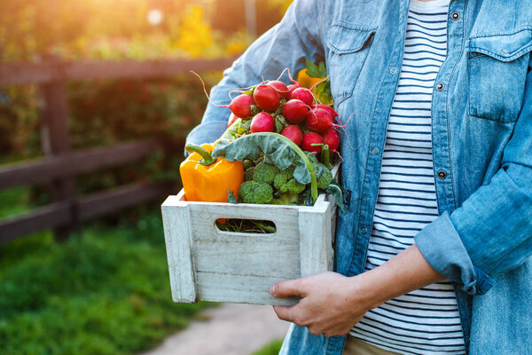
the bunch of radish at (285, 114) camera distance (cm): 132.2
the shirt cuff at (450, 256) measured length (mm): 124
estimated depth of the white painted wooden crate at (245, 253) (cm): 124.5
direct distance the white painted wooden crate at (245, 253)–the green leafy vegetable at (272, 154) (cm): 15.5
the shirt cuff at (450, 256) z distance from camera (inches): 45.3
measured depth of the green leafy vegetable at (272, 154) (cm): 124.2
